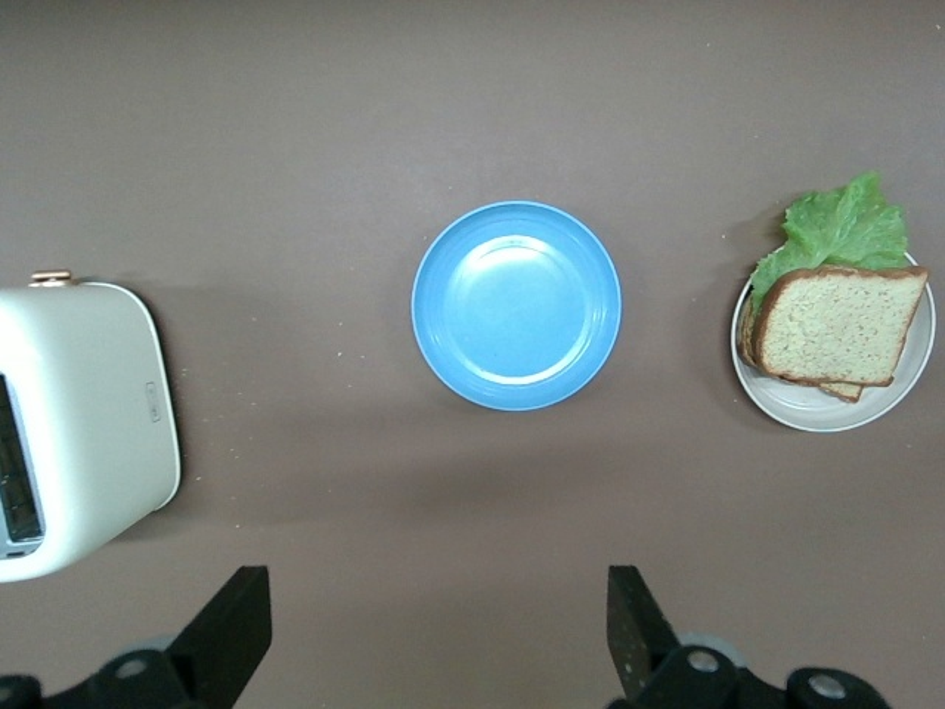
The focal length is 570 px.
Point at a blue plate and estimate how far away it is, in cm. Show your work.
Pixel: (517, 287)
Endpoints: (412, 305), (620, 305)
Apparent size = 620 − 412 = 208 px
Physical size ≈ 19.8 cm
Distance = focal length × physical size ÷ apparent size = 570 × 19.8 ÷ 208 = 54.3 cm
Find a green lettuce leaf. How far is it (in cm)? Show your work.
Pixel: (842, 228)
Endpoints: (766, 255), (902, 214)
Apparent size = √((902 − 766)² + (255 − 214)²) = 142 px
Physical size ≈ 12.7 cm
Distance = focal length × physical size ÷ apparent size = 570 × 12.7 ÷ 142 = 51.0 cm
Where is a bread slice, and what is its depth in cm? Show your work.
Pixel: (832, 324)
Endpoints: (816, 385), (850, 267)
Apparent size = √((850 − 816)² + (385 − 267)²) = 123 px
Physical size ≈ 11.5 cm
Distance = focal length × physical size ÷ apparent size = 570 × 11.5 ÷ 123 = 53.3 cm
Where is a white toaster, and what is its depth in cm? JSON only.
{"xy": [90, 458], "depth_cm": 44.2}
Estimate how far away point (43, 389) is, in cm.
41.2
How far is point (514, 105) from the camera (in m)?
0.54
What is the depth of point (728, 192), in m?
0.55
